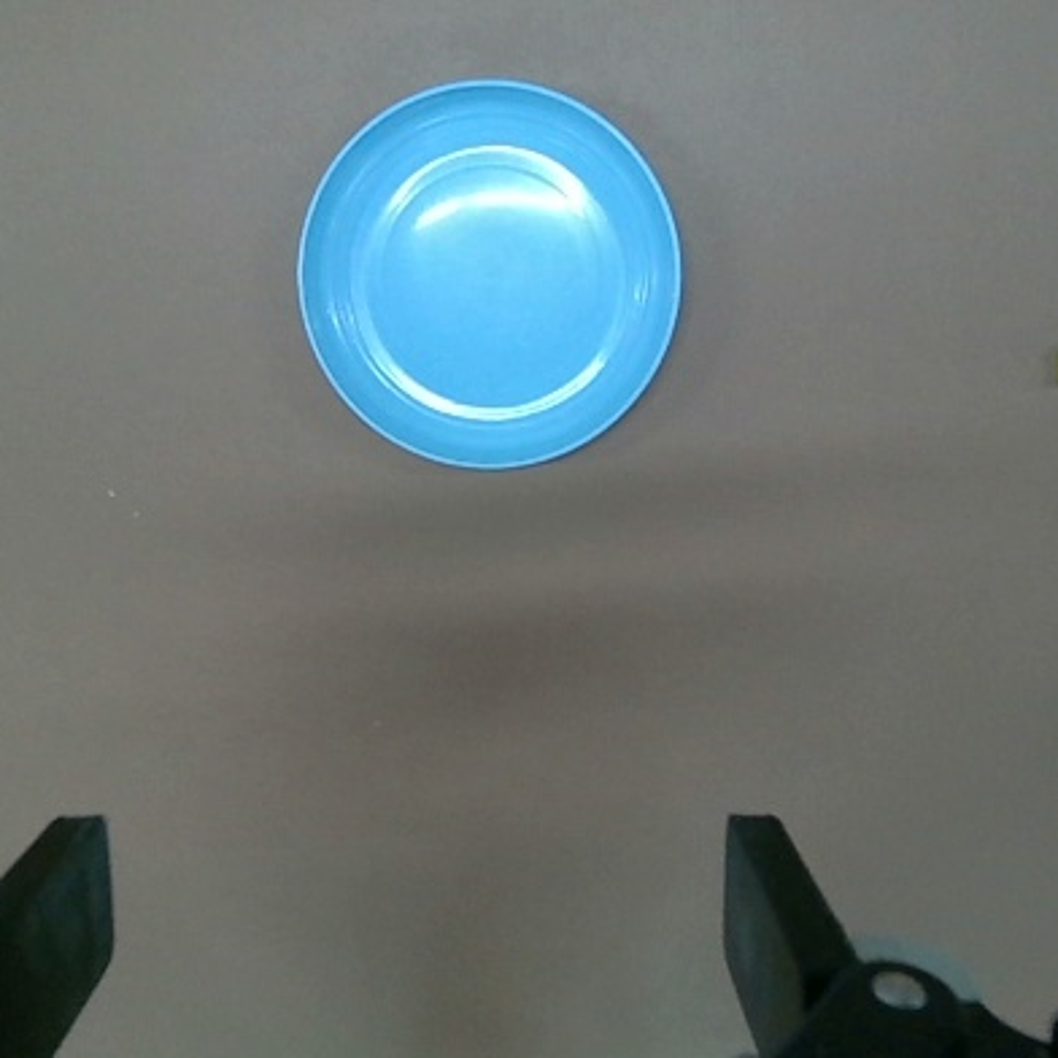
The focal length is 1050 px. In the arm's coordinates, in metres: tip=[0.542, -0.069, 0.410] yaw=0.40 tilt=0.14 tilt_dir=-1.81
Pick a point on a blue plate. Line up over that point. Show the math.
Blue plate: at (489, 273)
Going straight down, the gripper lands at: (530, 407)
Error right in the picture ≈ -0.020 m
Error up in the picture ≈ 0.070 m
Picture right, in the arm's axes = (cos(yaw), sin(yaw)) = (cos(0.40), sin(0.40)) = (0.921, 0.389)
Picture up, in the arm's axes = (-sin(yaw), cos(yaw)) = (-0.389, 0.921)
Move = error right × picture right + error up × picture up = -0.020 × (0.921, 0.389) + 0.070 × (-0.389, 0.921) = (-0.046, 0.057) m
Goal = tip + move = (0.542, -0.069) + (-0.046, 0.057) = (0.496, -0.012) m
Distance to move = √((-0.046)² + 0.057²) = 0.073 m
Lined up before moving (within 0.02 m)? 0.073 ≥ 0.02, so no
